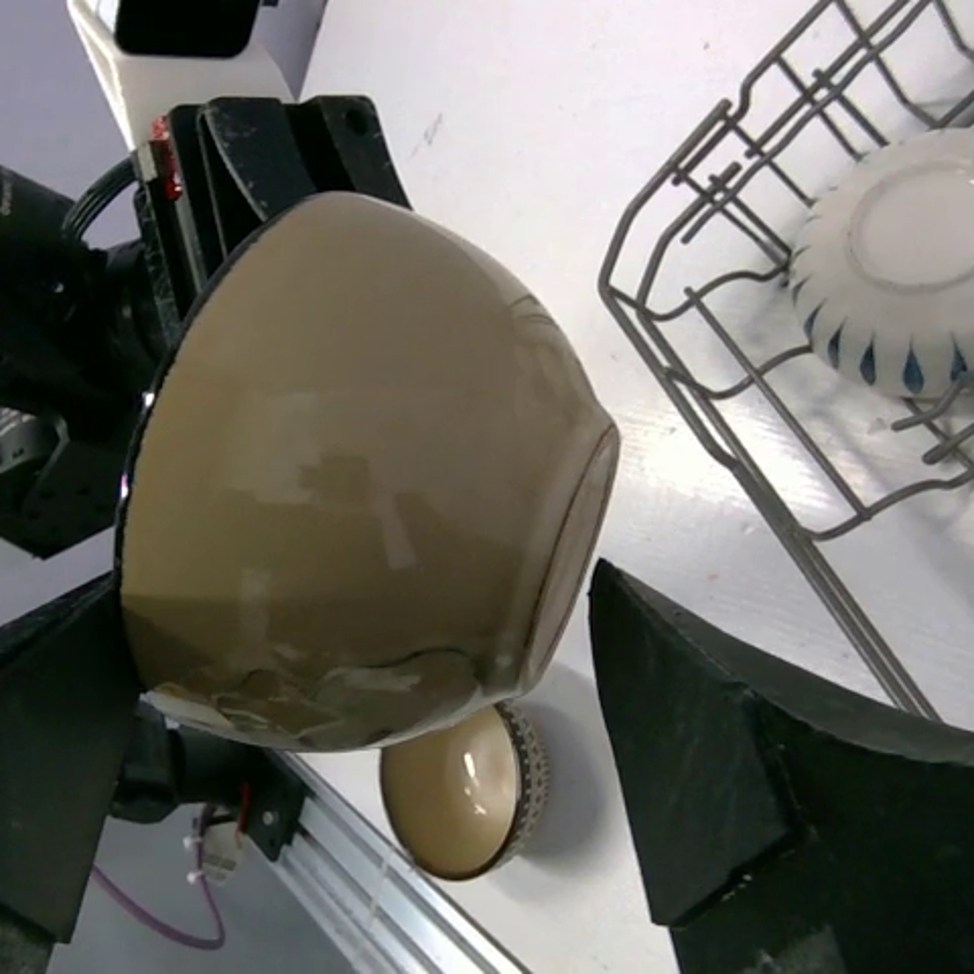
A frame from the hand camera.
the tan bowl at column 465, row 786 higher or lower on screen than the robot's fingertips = lower
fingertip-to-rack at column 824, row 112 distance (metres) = 0.390
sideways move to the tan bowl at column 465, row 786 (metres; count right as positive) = +0.047
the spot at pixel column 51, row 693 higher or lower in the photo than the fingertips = lower
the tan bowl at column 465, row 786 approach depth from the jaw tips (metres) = 0.092
